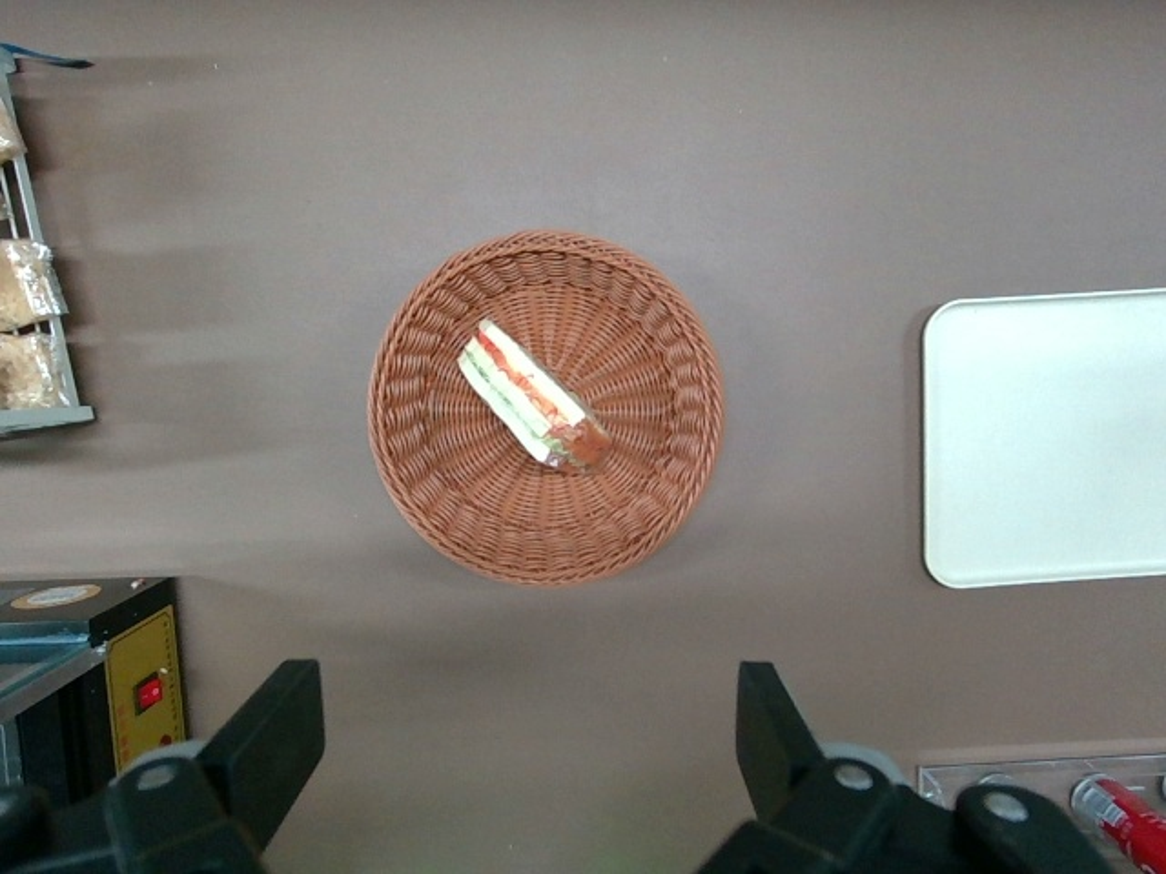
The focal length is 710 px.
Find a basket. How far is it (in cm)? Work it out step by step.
Pixel: (438, 492)
Endpoints: (420, 284), (670, 534)
Apparent size = √((670 - 420)² + (534 - 284)²) = 354 px
Real size ≈ 29.1 cm
Depth = focal length · real size / apparent size = 710 · 29.1 / 354 = 58.4 cm
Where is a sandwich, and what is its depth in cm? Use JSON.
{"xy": [529, 397], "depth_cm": 53.6}
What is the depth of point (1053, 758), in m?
0.68
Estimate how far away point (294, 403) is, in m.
0.64
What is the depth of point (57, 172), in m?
0.61
